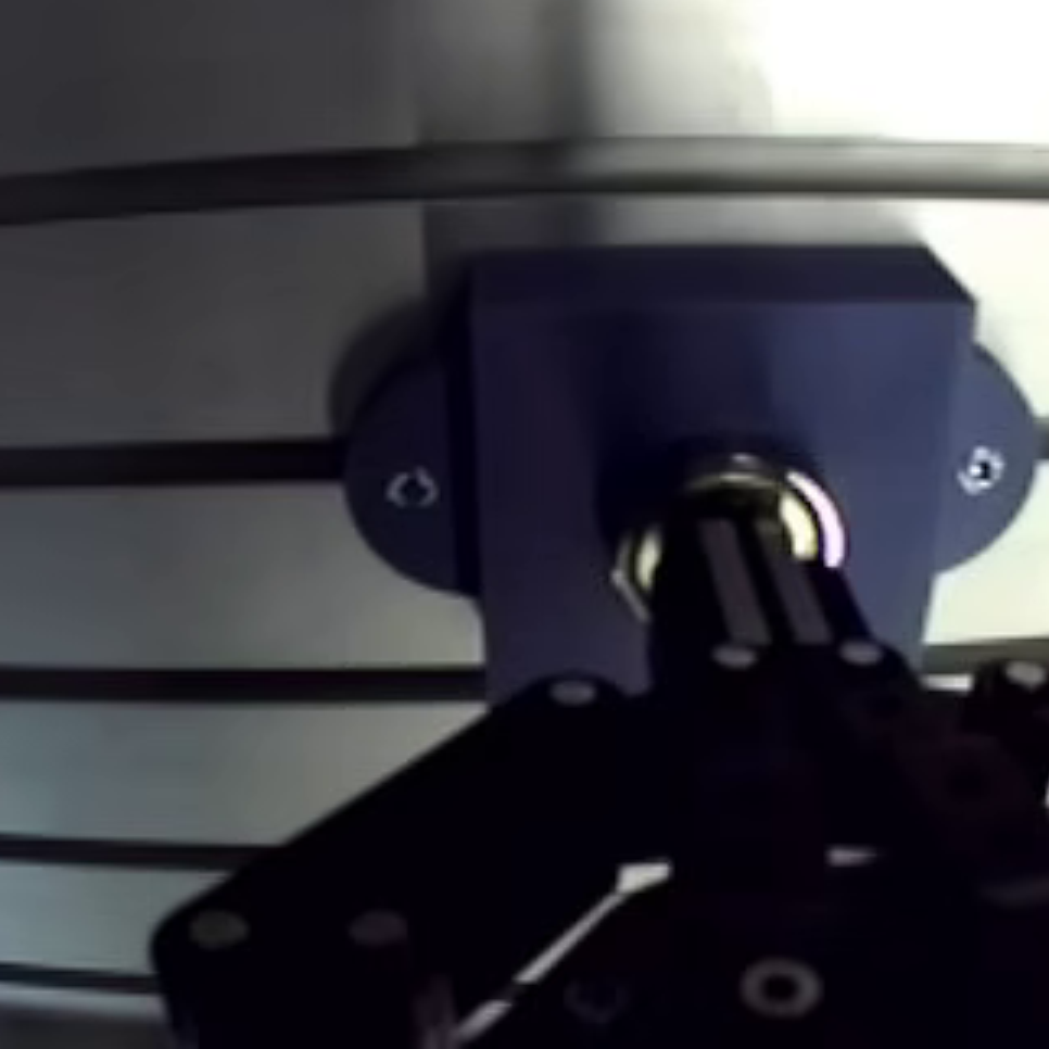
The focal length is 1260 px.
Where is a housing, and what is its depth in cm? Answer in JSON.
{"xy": [578, 379], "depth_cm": 18.0}
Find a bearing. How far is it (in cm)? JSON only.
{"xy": [806, 516], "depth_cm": 18.2}
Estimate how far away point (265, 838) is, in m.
0.258
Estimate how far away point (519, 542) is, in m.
0.193
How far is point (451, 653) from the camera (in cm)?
23.4
